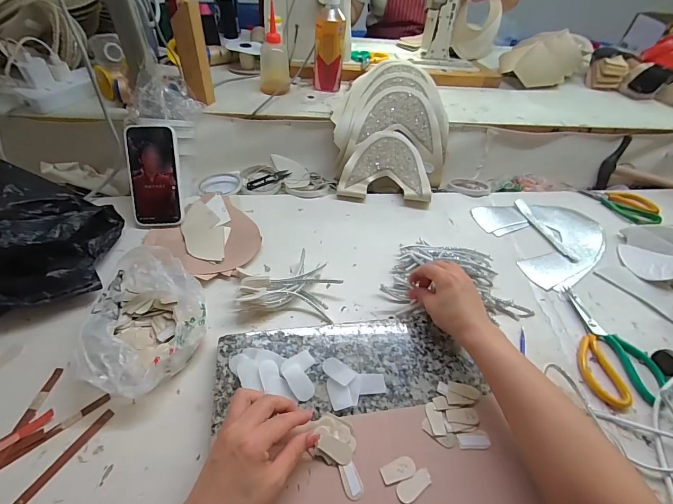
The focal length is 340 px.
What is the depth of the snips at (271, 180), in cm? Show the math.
Edges: (246, 187), (291, 172)
Actual size across the view ≈ 10.0 cm
Size in the image = sqrt((291 - 246)^2 + (187 - 172)^2) = 47 px
Depth = focal length * actual size / size in the image = 340 * 10.0 / 47 = 72.3 cm
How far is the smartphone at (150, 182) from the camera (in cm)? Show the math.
Edges: (148, 125), (159, 227)
Actual size across the view ≈ 17.6 cm
Size in the image = sqrt((159 - 148)^2 + (227 - 125)^2) = 103 px
Depth = focal length * actual size / size in the image = 340 * 17.6 / 103 = 58.1 cm
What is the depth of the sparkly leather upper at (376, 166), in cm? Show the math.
Edges: (336, 191), (431, 191)
Actual size across the view ≈ 19.2 cm
Size in the image = 431 - 336 = 95 px
Depth = focal length * actual size / size in the image = 340 * 19.2 / 95 = 68.7 cm
